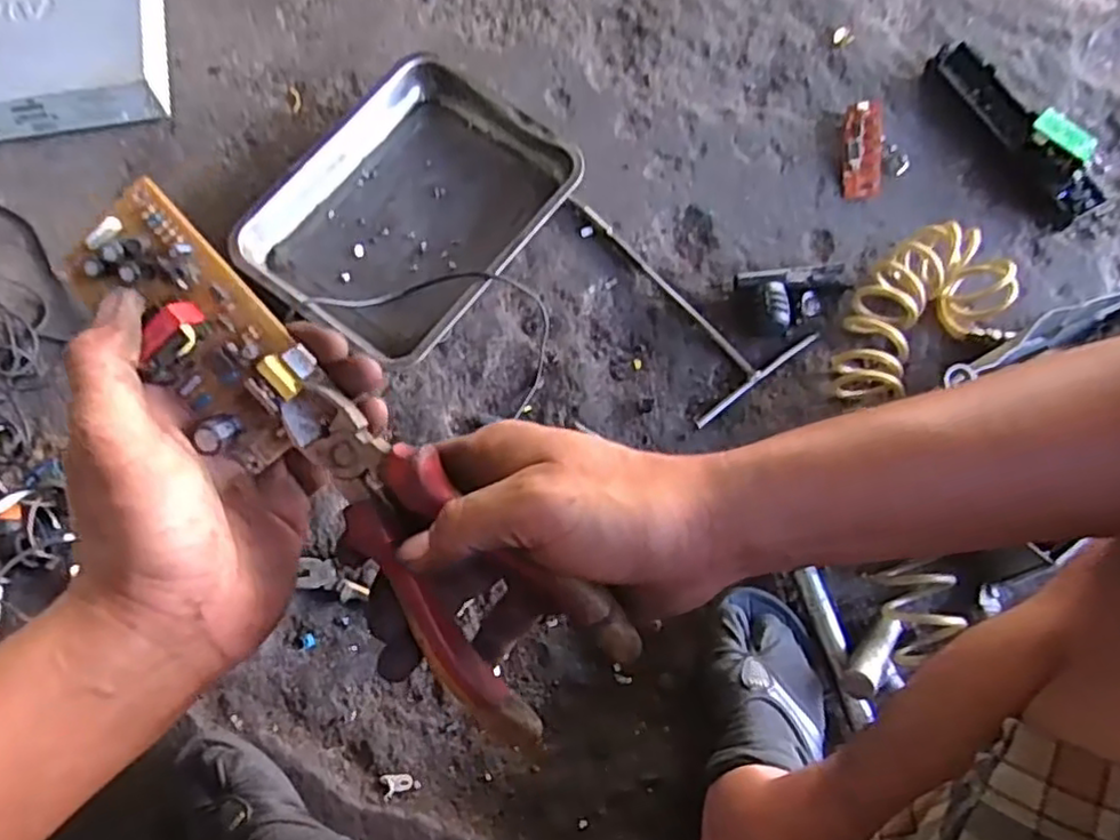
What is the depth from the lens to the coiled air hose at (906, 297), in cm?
82.1
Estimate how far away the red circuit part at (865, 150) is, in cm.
90.1
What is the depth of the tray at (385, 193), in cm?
86.8
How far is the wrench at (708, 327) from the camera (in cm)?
85.8
